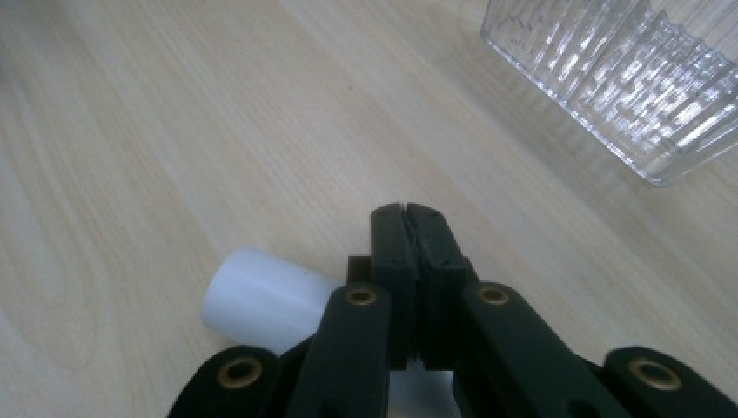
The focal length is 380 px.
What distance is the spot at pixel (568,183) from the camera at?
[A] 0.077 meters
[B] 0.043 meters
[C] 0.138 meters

[C]

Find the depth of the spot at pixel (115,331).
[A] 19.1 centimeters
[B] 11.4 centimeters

[B]

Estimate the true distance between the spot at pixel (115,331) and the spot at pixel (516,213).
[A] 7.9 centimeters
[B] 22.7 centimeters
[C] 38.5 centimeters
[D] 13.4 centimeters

[D]

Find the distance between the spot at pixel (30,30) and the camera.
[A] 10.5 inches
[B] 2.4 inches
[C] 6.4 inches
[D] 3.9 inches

[C]

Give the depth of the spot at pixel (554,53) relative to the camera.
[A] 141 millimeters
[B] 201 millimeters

[A]

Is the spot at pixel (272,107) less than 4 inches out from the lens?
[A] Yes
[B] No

[B]

